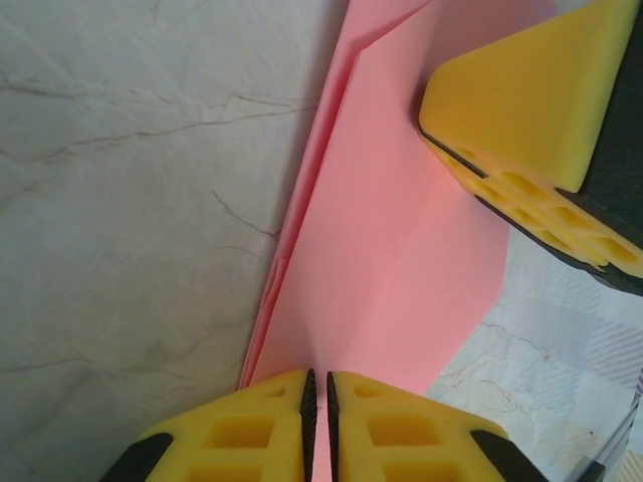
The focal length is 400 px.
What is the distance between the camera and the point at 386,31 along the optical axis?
86mm

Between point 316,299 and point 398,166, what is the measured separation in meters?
0.04

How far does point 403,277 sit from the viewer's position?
0.11 meters

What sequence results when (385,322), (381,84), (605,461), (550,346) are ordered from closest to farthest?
(381,84) → (385,322) → (550,346) → (605,461)

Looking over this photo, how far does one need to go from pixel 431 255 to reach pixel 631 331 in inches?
15.69

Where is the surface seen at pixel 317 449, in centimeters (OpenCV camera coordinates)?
(0.1, 5.4, 10.3)

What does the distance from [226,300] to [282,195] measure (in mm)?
23

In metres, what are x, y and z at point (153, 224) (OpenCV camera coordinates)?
(-0.026, -0.003, 0.063)

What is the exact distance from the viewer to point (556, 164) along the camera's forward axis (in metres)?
0.07

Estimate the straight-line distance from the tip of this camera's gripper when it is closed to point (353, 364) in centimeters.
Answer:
1.5

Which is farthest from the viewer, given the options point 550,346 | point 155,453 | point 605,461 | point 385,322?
point 605,461

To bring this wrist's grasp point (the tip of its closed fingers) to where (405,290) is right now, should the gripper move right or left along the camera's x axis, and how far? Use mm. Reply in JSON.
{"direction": "right", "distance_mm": 25}

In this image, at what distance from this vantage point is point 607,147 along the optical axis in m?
0.07

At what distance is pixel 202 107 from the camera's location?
6.4 centimetres

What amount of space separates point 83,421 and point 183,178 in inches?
1.66

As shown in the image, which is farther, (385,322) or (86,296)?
(385,322)

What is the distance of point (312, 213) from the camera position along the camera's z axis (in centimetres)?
8.4

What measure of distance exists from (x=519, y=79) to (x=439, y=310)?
2.97 inches

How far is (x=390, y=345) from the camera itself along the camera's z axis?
4.48 inches

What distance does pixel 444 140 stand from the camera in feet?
0.30

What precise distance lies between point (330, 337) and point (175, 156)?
56 mm

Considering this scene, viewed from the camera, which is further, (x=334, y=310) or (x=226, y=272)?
(x=334, y=310)

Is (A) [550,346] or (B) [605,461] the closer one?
(A) [550,346]

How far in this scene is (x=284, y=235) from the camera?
81 millimetres

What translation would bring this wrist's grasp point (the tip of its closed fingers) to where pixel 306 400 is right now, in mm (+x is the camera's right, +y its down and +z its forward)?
(-3, -4, -16)

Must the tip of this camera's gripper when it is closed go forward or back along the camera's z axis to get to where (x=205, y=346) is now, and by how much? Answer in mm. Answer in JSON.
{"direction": "back", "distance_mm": 19}

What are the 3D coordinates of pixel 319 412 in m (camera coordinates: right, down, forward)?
(0.001, 0.043, 0.100)
